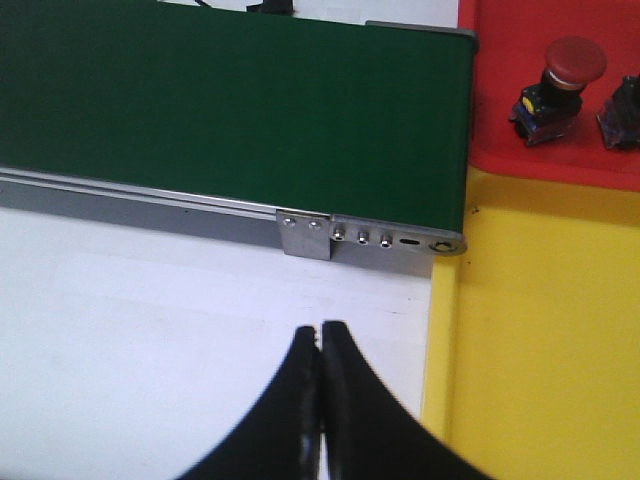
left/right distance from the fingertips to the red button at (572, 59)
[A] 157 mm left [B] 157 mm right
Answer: [B]
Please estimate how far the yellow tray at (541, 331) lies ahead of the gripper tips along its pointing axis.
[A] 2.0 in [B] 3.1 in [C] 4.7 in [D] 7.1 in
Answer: [D]
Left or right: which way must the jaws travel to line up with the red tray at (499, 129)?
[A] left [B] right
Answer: [B]
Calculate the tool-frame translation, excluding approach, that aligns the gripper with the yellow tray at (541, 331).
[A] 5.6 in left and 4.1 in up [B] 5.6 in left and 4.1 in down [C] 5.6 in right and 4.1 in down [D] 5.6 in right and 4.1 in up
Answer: [C]
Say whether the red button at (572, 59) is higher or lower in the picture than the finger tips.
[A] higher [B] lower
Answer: [A]
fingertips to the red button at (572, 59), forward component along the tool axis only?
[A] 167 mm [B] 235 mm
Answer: [B]
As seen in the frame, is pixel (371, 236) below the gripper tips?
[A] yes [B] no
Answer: [B]
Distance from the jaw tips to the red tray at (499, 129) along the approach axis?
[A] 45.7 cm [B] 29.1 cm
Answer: [B]
